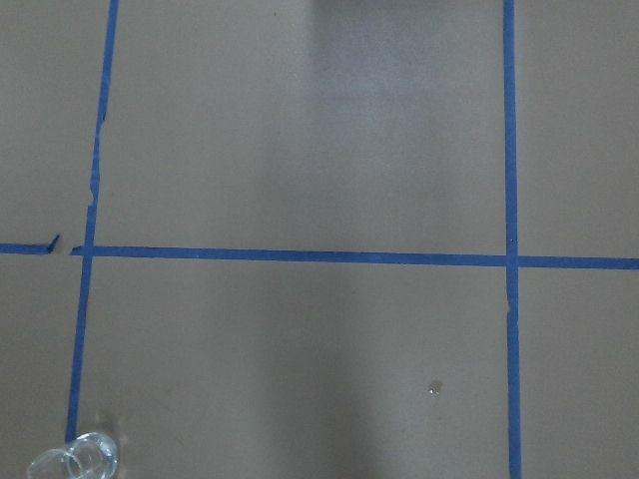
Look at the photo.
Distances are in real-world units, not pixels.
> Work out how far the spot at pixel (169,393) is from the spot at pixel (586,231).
Roughly 40.5 centimeters.
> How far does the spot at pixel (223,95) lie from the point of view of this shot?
Roughly 45.9 centimeters.
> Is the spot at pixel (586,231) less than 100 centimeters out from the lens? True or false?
True.
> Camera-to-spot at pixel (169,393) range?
Roughly 42.9 centimeters.
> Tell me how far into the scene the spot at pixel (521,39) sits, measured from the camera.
Roughly 43.3 centimeters.
